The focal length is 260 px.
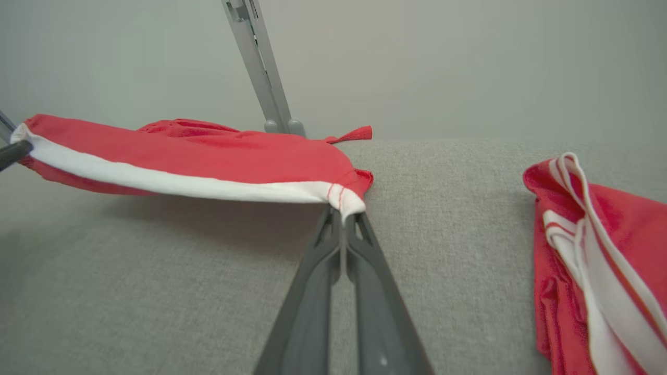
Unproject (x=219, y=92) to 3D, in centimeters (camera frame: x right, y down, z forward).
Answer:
(-29.4, -24.5, 65.3)

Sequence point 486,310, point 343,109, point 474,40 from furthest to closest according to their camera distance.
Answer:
point 343,109
point 474,40
point 486,310

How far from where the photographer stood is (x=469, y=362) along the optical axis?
127 millimetres

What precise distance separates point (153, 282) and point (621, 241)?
304 millimetres

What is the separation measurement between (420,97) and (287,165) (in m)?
0.510

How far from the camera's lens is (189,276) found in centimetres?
18.6

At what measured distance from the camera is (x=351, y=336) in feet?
0.468

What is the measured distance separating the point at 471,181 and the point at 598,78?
1.670 feet

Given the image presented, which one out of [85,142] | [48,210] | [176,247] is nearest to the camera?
[85,142]

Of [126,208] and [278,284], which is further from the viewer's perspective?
[126,208]

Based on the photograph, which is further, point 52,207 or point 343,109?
point 343,109

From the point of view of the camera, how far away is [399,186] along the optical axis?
0.755 ft

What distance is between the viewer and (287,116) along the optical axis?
66.4 cm

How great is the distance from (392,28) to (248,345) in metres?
0.547

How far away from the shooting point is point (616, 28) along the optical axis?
1.361ft

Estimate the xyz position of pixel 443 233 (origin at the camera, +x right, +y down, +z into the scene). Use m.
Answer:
(0.079, 0.033, 0.186)

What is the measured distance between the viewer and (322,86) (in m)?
0.591

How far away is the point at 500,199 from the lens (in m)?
0.204

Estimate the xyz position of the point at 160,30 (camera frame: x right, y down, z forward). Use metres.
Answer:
(-0.399, -0.362, 0.571)

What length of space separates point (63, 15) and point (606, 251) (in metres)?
1.031

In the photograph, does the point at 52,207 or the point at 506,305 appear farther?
the point at 52,207

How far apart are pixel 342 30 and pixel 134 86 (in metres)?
0.594

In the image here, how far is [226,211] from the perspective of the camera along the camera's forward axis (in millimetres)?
231
